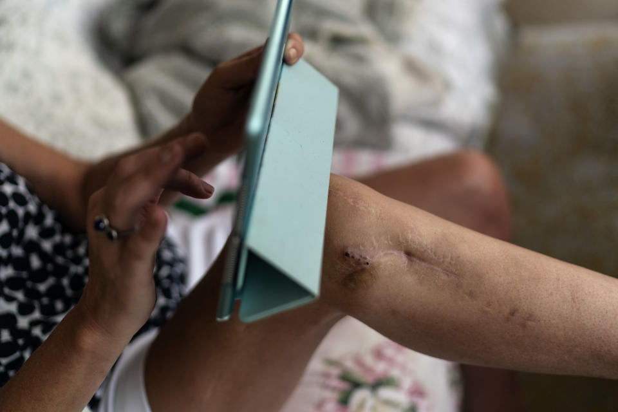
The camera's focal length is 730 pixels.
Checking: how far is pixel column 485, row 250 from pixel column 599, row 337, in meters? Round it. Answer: 0.14m
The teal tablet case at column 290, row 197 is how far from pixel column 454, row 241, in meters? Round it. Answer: 0.20m
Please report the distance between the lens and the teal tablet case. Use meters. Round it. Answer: 0.64m
